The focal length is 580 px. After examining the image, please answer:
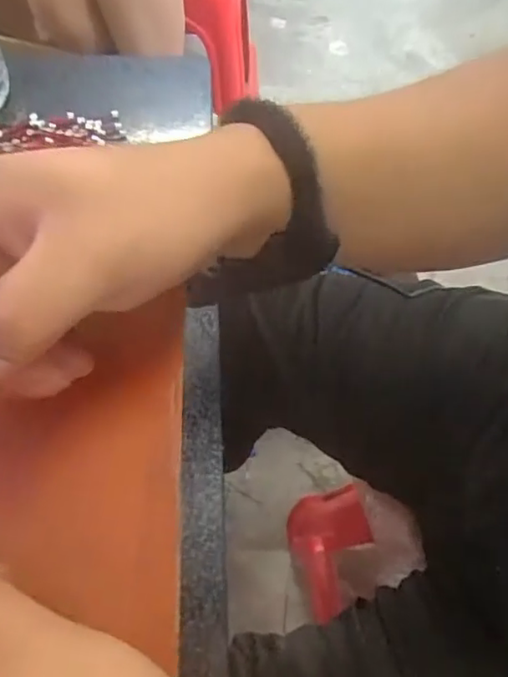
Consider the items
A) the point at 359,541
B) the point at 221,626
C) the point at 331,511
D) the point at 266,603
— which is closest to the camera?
the point at 221,626

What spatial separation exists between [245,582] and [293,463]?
21.6cm

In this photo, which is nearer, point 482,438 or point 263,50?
point 482,438

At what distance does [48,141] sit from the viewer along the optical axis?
1.384ft

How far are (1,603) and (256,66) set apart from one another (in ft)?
4.456

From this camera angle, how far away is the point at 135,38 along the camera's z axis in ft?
2.955

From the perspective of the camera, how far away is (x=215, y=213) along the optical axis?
0.204 meters

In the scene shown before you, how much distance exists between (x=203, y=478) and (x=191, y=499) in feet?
0.044

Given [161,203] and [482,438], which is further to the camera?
[482,438]

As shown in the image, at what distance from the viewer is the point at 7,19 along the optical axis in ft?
4.021

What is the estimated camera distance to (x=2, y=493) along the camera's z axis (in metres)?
0.216

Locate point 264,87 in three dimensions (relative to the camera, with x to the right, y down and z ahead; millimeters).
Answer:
(24, -592, 1362)

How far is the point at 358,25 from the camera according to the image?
4.887 feet

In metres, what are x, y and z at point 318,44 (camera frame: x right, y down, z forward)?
(0.163, -0.740, 1.457)

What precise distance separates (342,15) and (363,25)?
7.0 cm

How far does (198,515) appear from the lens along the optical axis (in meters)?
0.329

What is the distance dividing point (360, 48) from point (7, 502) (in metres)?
1.506

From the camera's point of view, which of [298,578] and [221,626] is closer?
[221,626]

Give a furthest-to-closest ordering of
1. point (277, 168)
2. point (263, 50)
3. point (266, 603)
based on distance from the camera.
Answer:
point (263, 50), point (266, 603), point (277, 168)

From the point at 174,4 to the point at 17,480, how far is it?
0.861 metres

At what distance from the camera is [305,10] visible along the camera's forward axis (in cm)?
150.5

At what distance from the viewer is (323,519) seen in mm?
854

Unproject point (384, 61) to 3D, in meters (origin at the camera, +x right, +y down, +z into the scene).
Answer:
(0.323, -0.685, 1.432)
